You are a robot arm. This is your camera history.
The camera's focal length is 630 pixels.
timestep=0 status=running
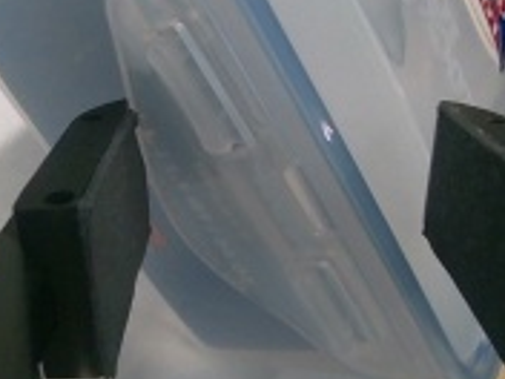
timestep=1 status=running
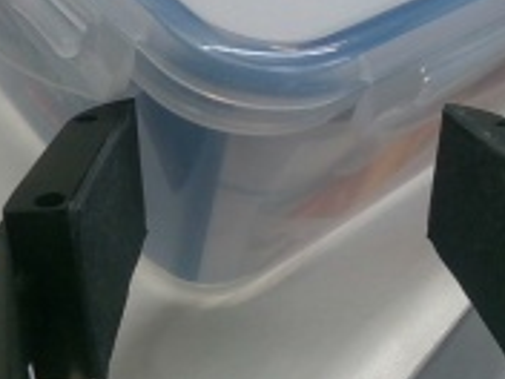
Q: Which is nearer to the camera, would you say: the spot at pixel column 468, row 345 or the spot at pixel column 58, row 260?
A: spot at pixel column 58, row 260
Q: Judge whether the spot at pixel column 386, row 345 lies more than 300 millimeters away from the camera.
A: nope
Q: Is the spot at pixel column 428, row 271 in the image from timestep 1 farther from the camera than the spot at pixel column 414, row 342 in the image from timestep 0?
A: yep
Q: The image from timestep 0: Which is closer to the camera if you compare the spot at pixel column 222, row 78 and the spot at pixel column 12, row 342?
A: spot at pixel column 12, row 342
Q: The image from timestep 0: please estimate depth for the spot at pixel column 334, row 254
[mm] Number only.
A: 110
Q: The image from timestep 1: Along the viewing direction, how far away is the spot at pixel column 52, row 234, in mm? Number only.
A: 79
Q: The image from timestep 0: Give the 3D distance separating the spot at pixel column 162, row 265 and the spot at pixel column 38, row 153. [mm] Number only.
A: 50
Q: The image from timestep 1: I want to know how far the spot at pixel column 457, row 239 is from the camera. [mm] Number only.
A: 104
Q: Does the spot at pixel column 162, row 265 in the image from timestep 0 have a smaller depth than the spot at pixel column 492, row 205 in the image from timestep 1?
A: nope
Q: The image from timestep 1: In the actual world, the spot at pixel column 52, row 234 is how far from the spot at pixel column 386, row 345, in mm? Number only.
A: 86
